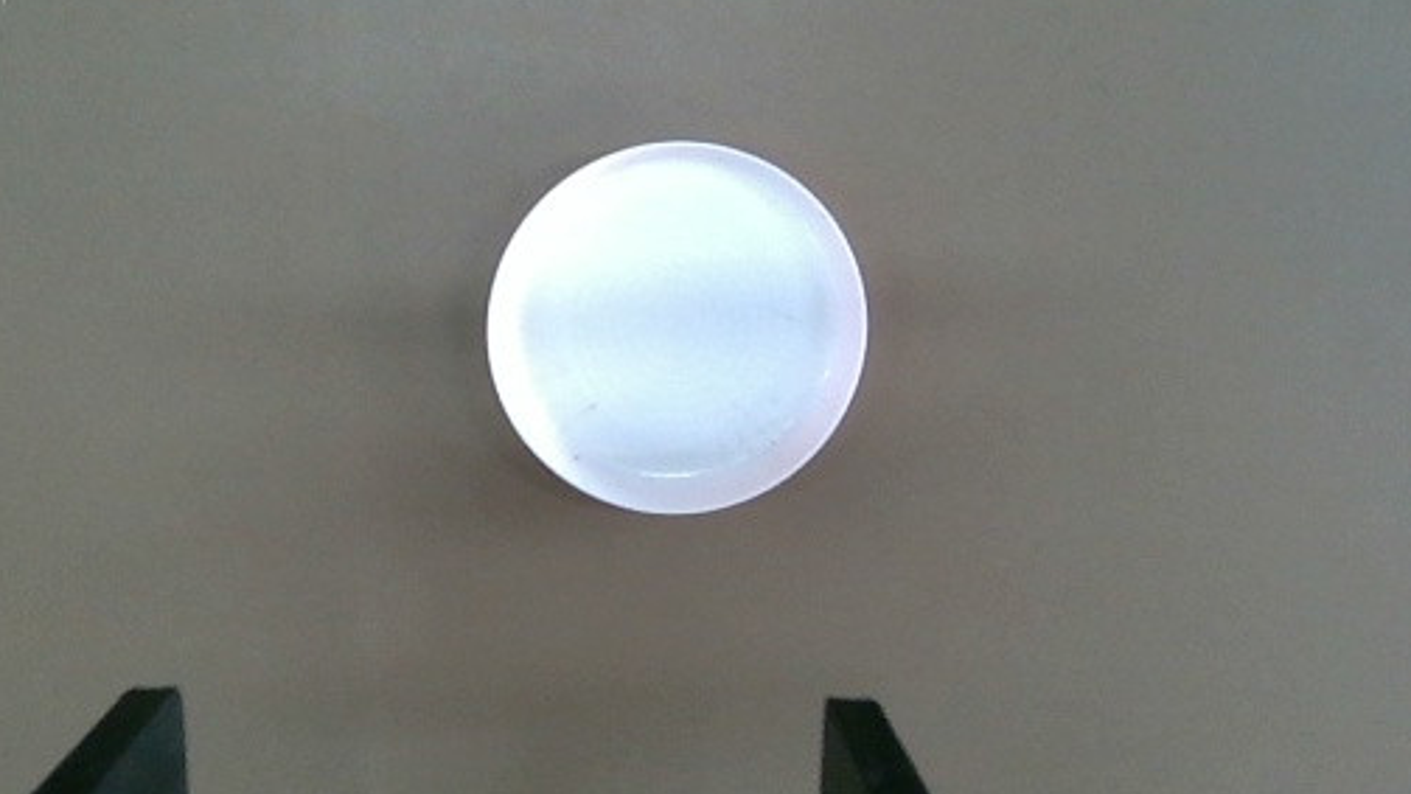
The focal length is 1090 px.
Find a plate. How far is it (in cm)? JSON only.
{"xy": [674, 324], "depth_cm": 54.4}
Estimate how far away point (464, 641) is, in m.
0.579
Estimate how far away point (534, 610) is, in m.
0.575
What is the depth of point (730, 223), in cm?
53.3
